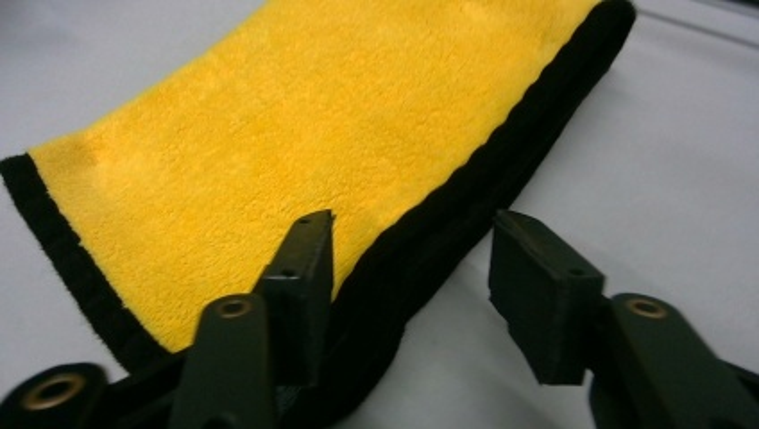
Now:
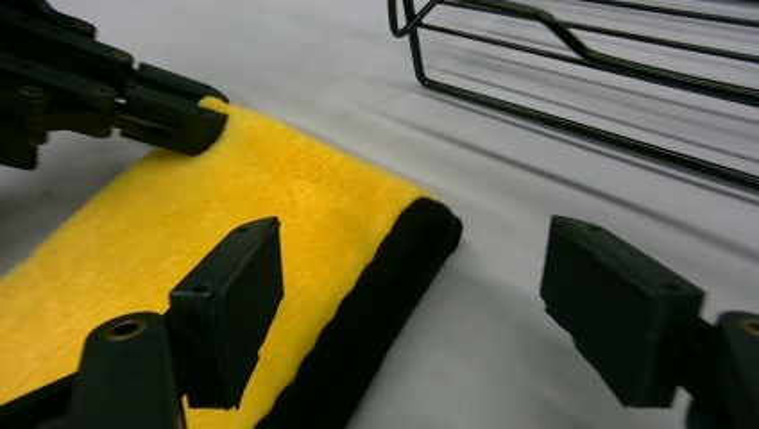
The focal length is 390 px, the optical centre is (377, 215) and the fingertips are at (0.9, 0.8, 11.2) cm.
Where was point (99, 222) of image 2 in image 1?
[270, 25]
